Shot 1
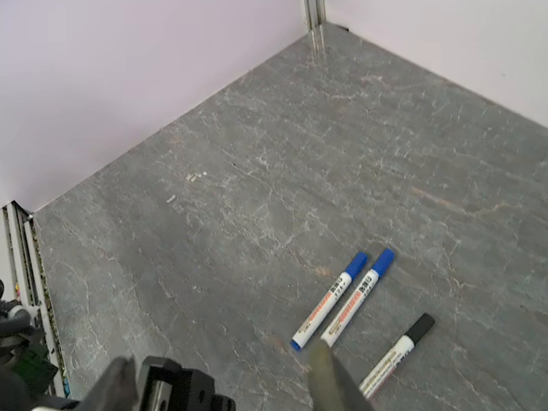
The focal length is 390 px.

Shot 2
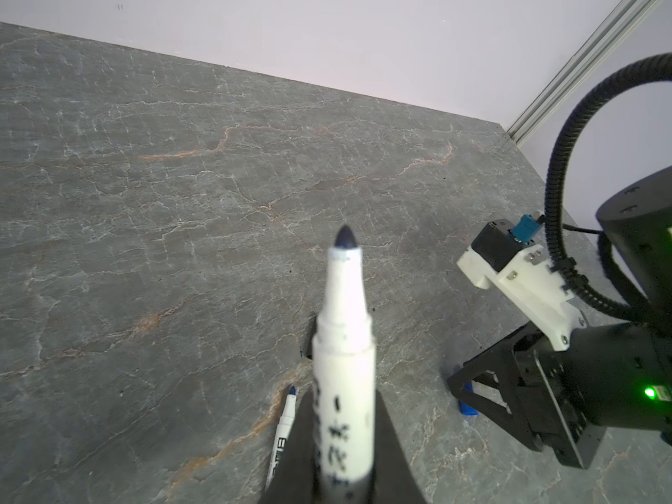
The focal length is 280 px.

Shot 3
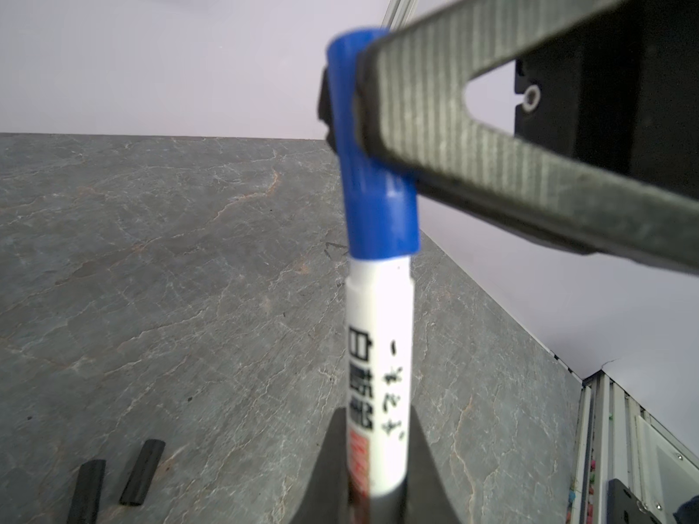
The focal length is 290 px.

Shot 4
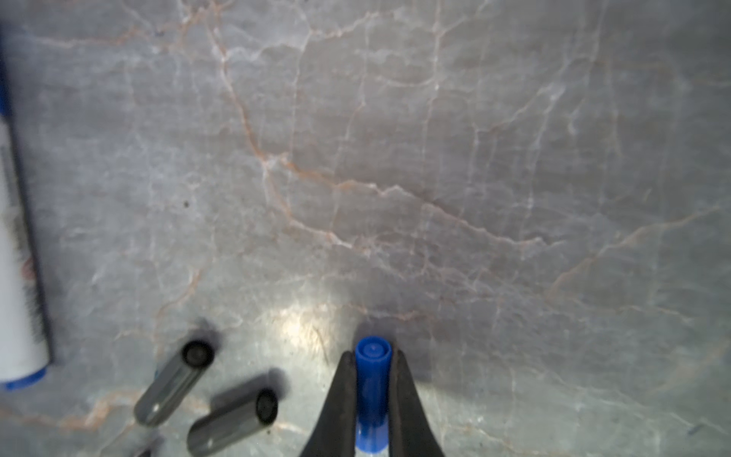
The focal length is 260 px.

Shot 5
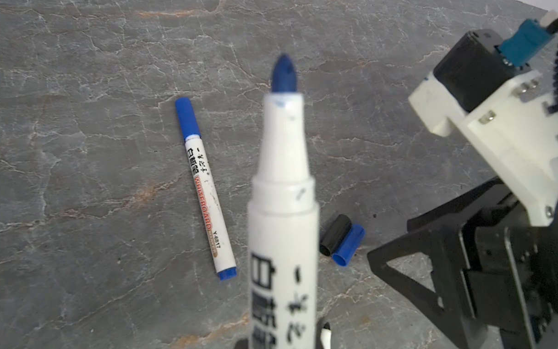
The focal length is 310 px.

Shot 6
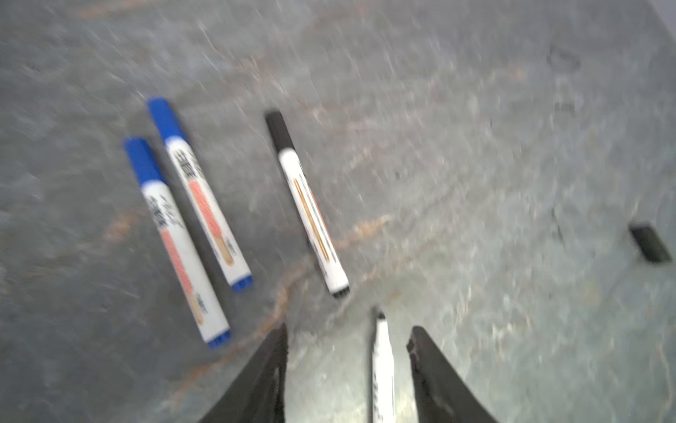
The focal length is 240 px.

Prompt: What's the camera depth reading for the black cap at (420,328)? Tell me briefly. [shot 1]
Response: Depth: 464mm.

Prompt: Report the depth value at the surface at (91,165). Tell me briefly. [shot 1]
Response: Around 730mm.

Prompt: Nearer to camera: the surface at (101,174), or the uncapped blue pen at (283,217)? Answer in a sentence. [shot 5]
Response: The uncapped blue pen at (283,217) is closer to the camera.

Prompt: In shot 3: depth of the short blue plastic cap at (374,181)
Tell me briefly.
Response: Estimated at 48mm.

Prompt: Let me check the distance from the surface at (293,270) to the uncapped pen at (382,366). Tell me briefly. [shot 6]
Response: About 82mm.

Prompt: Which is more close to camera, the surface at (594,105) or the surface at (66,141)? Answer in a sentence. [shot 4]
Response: That's the surface at (594,105).

